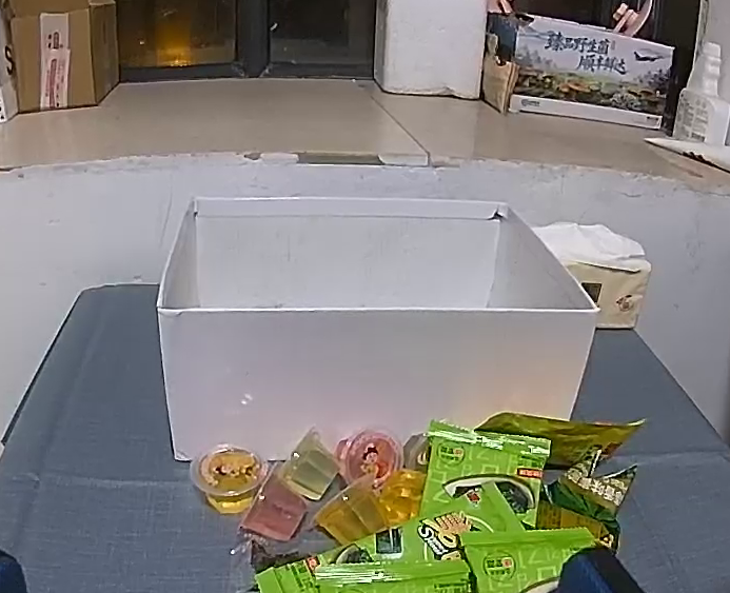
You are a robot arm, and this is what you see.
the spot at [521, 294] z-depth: 55 cm
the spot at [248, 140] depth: 70 cm
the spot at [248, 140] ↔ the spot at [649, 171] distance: 50 cm
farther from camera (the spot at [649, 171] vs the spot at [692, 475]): the spot at [649, 171]
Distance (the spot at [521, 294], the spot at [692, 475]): 21 cm
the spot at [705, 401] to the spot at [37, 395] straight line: 94 cm
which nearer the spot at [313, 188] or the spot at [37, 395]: the spot at [37, 395]
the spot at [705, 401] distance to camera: 94 cm
